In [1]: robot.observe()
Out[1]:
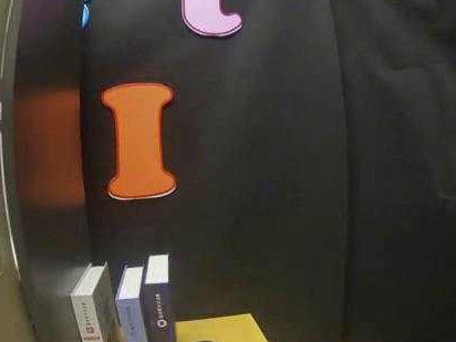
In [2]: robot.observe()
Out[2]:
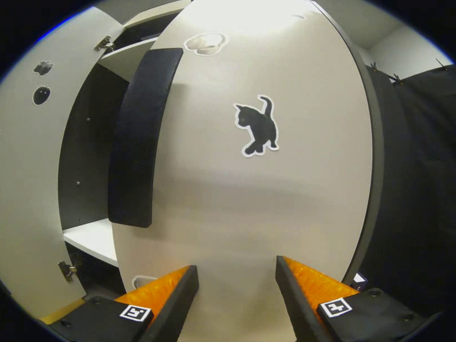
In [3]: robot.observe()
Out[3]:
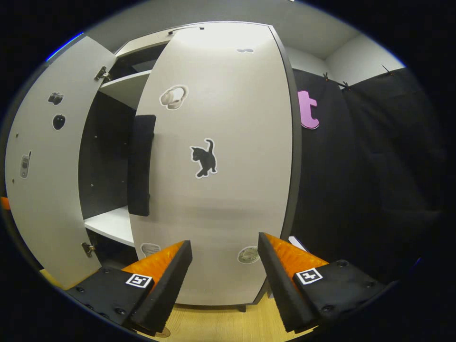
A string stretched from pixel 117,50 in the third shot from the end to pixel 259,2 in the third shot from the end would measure 16.8 inches.
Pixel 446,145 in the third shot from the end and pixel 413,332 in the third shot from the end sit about 21.5 inches from each other.
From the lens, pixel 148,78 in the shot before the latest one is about 4.7 inches away.
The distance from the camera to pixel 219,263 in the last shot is 9.0 inches.
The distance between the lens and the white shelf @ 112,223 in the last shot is 13.0 inches.
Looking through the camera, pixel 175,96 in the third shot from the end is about 34.0 inches away.
